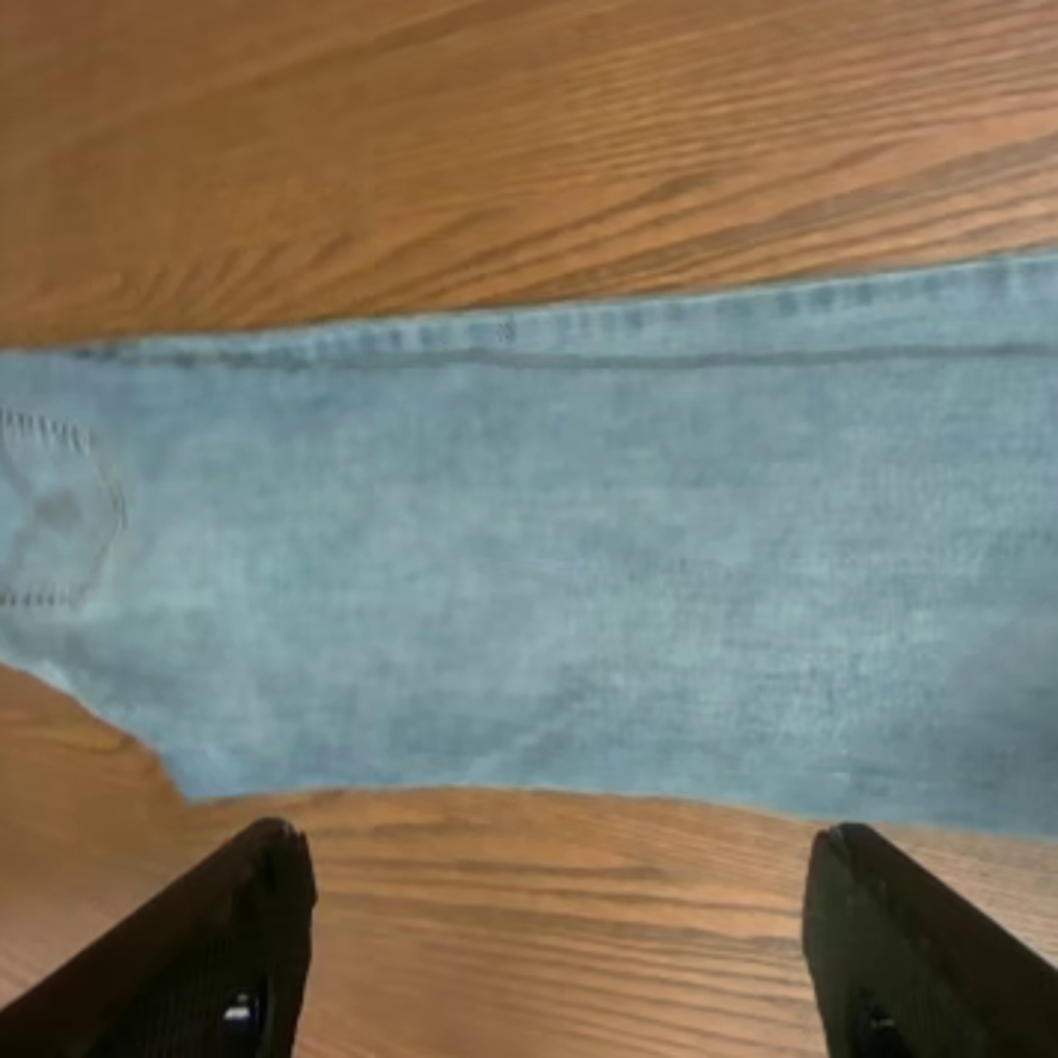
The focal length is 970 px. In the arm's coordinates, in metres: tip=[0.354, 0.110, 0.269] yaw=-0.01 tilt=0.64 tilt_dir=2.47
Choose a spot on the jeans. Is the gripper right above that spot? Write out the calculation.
Jeans: pixel (997, 542)
Going straight down, the gripper lands at: (963, 585)
Error right in the picture ≈ 0.011 m
Error up in the picture ≈ 0.015 m
Picture right, in the arm's axes = (cos(yaw), sin(yaw)) = (cos(-0.01), sin(-0.01)) = (1.000, -0.010)
Picture up, in the arm's axes = (-sin(yaw), cos(yaw)) = (0.010, 1.000)
Move = error right × picture right + error up × picture up = 0.011 × (1.000, -0.010) + 0.015 × (0.010, 1.000) = (0.011, 0.015) m
Goal = tip + move = (0.354, 0.110) + (0.011, 0.015) = (0.365, 0.125) m
Length of the move = √(0.011² + 0.015²) = 0.019 m
Lined up (within 0.02 m)? 0.019 < 0.02, so yes
